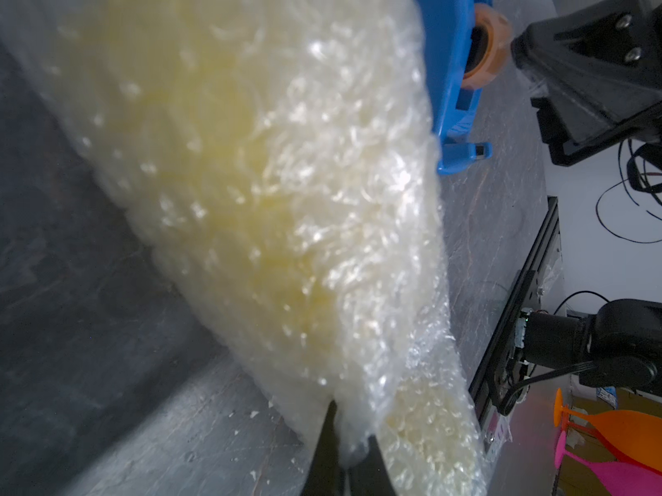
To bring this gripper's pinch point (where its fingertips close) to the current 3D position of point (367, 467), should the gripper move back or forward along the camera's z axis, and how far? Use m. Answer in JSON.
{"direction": "back", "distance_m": 0.031}

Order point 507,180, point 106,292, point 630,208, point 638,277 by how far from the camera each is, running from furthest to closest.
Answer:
point 638,277 > point 630,208 > point 507,180 > point 106,292

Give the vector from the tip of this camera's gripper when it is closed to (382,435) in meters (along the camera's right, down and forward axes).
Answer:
(0.015, 0.017, 0.011)

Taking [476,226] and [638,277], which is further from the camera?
[638,277]

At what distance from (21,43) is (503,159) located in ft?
1.292

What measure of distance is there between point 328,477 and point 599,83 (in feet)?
0.717

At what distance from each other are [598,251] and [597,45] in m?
0.541

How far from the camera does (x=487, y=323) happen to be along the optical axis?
311 mm

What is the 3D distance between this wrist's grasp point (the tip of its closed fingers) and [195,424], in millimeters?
64

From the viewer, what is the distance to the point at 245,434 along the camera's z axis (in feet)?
0.418

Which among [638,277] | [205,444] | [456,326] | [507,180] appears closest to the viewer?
[205,444]

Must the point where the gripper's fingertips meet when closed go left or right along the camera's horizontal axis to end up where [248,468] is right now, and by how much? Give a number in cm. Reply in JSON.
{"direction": "left", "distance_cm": 4.3}

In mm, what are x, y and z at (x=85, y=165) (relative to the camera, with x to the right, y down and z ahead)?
(-76, -24, 91)

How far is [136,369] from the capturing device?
0.101 meters

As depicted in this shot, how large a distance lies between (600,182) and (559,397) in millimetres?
412

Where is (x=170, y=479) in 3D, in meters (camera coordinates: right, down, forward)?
(-0.061, 0.083, 0.108)

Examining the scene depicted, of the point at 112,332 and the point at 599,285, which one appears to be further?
the point at 599,285

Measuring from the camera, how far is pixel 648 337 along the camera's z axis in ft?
0.852

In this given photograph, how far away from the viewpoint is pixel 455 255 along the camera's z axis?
255 millimetres

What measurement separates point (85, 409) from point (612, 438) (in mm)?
790

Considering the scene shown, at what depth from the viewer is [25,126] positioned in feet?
0.271

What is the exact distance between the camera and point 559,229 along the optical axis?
1.768 ft

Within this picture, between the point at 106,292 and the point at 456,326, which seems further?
the point at 456,326

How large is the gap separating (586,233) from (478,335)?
1.421 ft

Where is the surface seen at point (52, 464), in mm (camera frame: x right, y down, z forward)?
(-84, 61, 88)

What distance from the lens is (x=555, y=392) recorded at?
544 millimetres

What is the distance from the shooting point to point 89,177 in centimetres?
9.1
